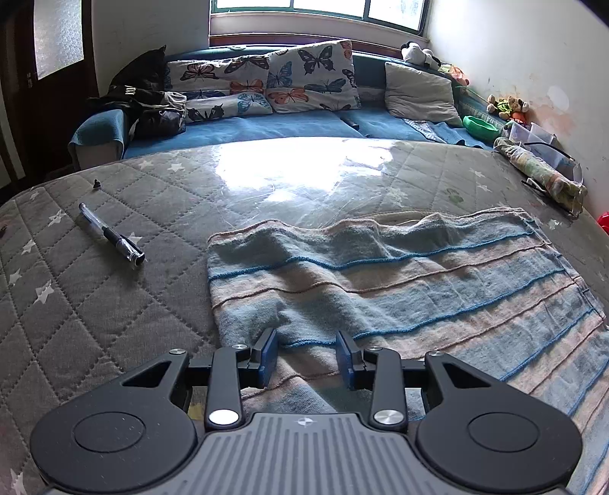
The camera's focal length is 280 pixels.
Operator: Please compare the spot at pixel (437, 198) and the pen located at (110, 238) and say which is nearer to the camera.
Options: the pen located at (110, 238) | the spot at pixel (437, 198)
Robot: the pen located at (110, 238)
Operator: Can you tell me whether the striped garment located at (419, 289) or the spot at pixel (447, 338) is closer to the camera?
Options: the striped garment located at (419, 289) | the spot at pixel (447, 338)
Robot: the spot at pixel (447, 338)
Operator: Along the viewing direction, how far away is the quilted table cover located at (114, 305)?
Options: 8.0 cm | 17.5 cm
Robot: 17.5 cm
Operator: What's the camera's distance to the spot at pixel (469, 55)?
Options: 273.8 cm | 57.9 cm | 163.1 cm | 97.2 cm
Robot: 163.1 cm
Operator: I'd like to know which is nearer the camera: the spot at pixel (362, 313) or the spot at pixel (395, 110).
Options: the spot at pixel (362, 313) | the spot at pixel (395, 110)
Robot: the spot at pixel (362, 313)
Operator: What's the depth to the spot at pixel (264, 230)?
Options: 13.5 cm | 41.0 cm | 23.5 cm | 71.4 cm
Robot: 23.5 cm
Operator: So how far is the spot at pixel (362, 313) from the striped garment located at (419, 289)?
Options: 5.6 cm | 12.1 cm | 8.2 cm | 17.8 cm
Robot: 5.6 cm
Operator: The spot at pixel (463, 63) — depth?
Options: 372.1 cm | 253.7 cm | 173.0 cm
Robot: 173.0 cm
